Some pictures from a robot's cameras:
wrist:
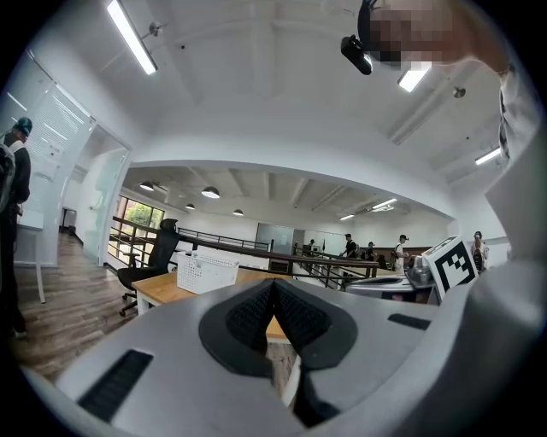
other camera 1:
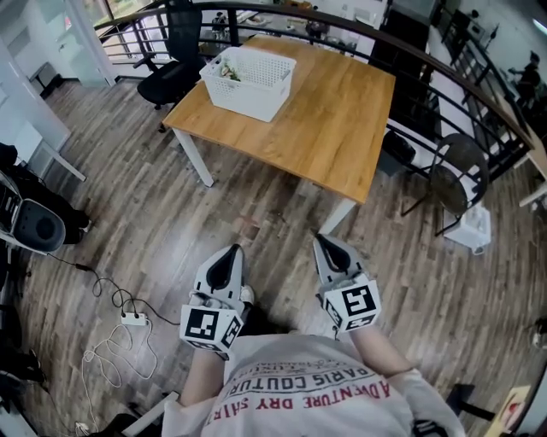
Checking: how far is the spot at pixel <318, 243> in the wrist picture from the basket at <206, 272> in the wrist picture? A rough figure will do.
Approximately 21 feet

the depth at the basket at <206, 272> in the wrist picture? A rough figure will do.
Approximately 2 feet

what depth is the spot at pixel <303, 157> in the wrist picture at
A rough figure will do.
Approximately 6 feet

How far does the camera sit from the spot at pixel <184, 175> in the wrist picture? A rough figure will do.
Approximately 17 feet

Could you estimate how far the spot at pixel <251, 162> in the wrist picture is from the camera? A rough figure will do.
Approximately 6 feet

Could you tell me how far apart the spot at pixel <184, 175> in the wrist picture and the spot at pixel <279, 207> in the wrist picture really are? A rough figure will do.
Approximately 16 feet

